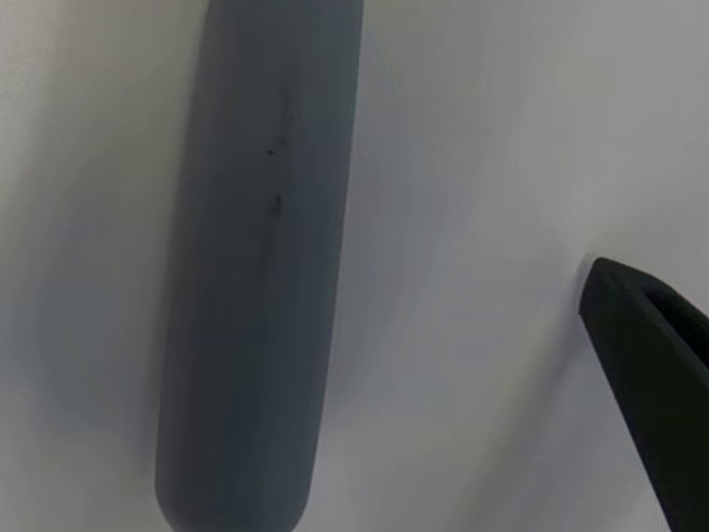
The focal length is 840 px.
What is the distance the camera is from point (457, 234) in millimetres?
129

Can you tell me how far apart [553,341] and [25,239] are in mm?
83

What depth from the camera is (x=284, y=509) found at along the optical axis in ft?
0.394

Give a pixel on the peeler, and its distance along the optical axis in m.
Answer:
(253, 262), 0.104 m

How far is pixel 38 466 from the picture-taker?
5.20 inches

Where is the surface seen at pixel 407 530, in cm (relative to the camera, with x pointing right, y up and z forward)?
(0.9, -4.7, 15.1)

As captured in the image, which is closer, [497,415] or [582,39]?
[582,39]

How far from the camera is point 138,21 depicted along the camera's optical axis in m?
0.107

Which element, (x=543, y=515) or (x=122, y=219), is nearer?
(x=122, y=219)

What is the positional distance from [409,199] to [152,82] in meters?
0.040

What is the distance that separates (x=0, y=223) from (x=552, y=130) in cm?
7.9

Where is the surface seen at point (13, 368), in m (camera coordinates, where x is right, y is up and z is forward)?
(-0.053, -0.016, 0.124)

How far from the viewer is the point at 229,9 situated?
0.317ft

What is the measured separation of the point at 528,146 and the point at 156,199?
5.3 centimetres

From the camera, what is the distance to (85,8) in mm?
105

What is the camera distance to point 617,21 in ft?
0.393

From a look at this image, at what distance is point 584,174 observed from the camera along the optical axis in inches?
5.05
